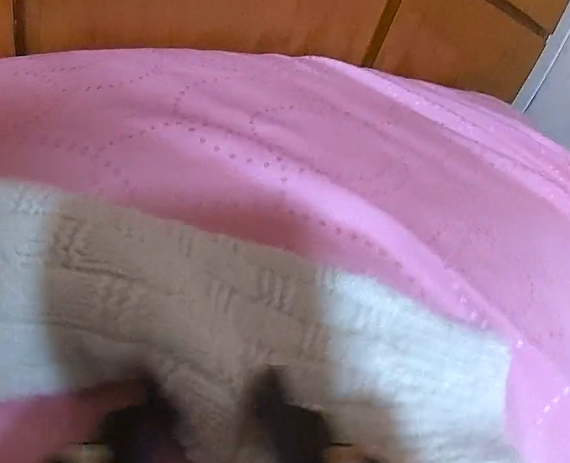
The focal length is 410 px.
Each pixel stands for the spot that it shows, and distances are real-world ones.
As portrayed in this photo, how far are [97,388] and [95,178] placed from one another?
0.411 feet

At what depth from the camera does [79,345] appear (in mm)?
112

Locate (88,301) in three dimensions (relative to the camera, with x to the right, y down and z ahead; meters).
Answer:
(-0.058, 0.020, 0.111)

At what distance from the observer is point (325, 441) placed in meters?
0.083

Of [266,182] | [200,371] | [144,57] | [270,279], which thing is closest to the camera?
[200,371]

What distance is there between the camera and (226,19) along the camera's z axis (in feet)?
1.171

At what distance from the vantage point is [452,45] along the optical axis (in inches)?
17.83

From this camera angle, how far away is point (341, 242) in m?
0.215

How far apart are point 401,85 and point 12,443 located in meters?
0.450

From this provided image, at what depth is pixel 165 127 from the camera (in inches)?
9.93

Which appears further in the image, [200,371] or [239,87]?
[239,87]

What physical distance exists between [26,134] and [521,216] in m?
0.366

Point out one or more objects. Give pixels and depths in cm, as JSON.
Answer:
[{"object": "bedspread", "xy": [345, 152], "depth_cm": 28.9}]

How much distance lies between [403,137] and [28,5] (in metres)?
0.342

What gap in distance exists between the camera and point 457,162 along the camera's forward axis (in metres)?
0.331

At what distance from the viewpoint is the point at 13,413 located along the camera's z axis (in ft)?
0.341

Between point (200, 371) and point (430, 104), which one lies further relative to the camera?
point (430, 104)

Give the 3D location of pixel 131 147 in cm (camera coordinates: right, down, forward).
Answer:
(-8.9, -5.2, 23.0)
